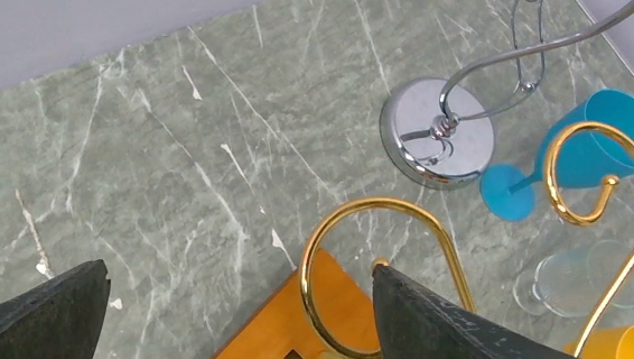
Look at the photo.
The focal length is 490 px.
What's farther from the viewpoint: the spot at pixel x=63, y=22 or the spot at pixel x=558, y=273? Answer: the spot at pixel x=558, y=273
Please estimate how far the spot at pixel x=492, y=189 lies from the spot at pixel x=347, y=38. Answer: 26.3 centimeters
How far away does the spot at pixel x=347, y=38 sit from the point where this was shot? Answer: 65.3 centimeters
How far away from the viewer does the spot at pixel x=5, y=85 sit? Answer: 49.6 centimeters
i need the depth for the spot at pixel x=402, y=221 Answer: 57.6 centimeters
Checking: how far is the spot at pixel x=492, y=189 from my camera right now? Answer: 62.4 centimeters
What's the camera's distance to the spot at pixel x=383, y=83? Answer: 64.2 centimeters
